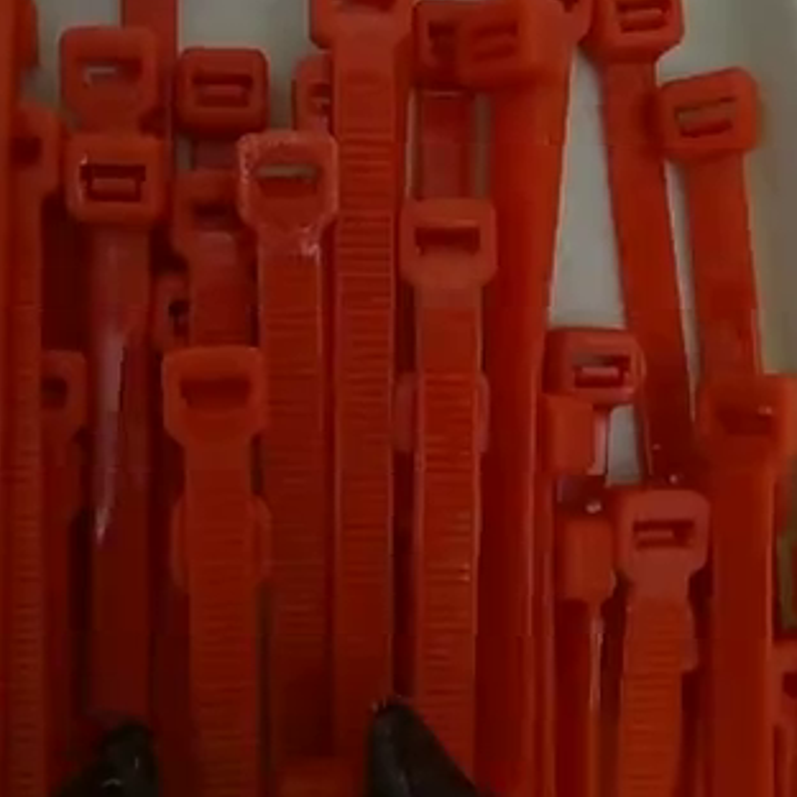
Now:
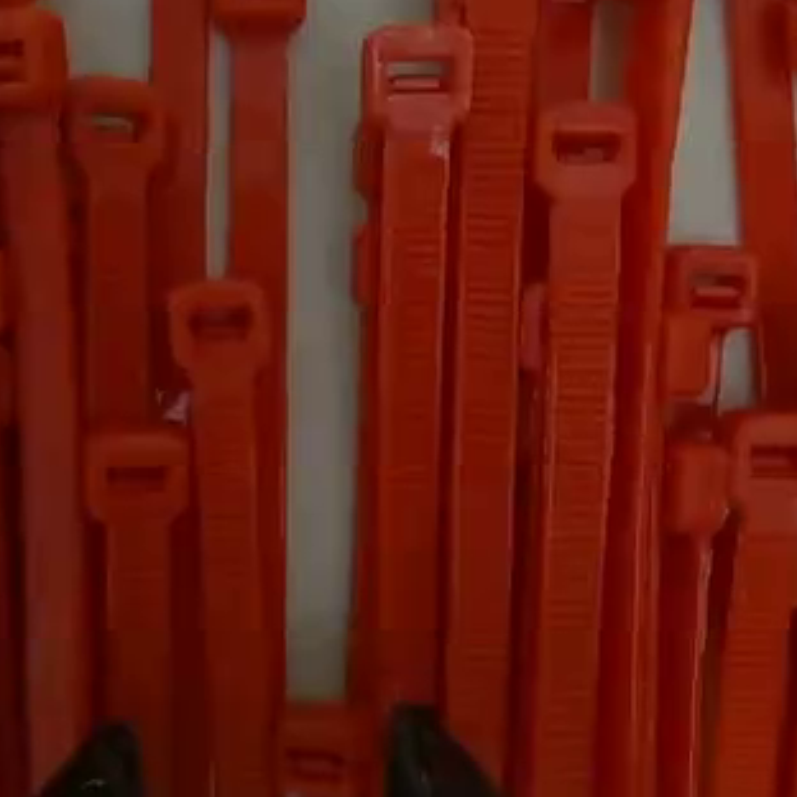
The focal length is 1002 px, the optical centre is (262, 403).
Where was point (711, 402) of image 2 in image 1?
[600, 476]
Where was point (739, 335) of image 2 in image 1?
[624, 413]
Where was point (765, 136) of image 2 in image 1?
[641, 221]
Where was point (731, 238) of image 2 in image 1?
[617, 319]
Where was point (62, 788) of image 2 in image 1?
on the gripper
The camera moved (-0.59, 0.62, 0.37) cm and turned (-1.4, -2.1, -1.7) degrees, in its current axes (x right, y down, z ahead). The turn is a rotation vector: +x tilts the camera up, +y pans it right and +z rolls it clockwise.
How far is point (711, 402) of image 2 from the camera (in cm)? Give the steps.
Match in image 1: (600, 476)
Lens distortion: small
Without the rotation = (600, 476) rotated by (1.4, 2.1, 1.7) degrees = (639, 463)
Disparity in x = 639 - 711 = -72 px
Pixels from centre = 639 - 262 = 377 px
Depth = (focal length * move right - pixels from centre * move ahead) / disparity = (1002 * (-0.59) - 377 * 0.37) / (-72) = (-591.18 - 139.49) / (-72) = -730.67 / (-72) = 10.1 cm
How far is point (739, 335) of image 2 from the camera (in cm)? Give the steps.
Match in image 1: (624, 413)
Lens distortion: small
Without the rotation = (624, 413) rotated by (1.4, 2.1, 1.7) degrees = (666, 400)
Disparity in x = 666 - 739 = -73 px
Pixels from centre = 666 - 262 = 404 px
Depth = (focal length * move right - pixels from centre * move ahead) / disparity = (1002 * (-0.59) - 404 * 0.37) / (-73) = (-591.18 - 149.48) / (-73) = -740.66 / (-73) = 10.1 cm
